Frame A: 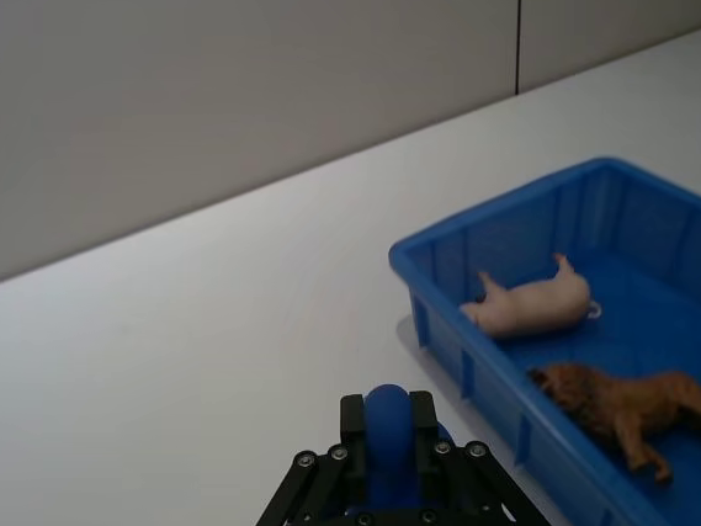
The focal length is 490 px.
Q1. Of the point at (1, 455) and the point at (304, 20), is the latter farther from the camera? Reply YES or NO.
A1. YES.

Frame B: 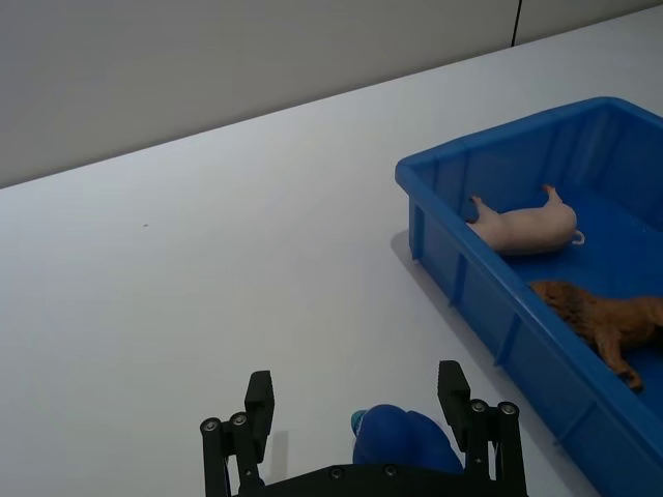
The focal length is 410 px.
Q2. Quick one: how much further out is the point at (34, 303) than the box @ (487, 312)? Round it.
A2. Approx. 6 cm.

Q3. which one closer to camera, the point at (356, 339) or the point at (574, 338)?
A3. The point at (574, 338).

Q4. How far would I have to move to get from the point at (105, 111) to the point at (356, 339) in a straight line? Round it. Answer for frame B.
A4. Approx. 33 cm.

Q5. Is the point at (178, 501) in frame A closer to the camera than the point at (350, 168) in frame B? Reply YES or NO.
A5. YES.

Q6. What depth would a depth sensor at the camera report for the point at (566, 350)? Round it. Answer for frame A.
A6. Approx. 28 cm.

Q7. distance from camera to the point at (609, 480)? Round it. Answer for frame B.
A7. Approx. 17 cm.

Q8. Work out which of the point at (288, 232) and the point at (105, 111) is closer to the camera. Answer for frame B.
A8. The point at (288, 232).

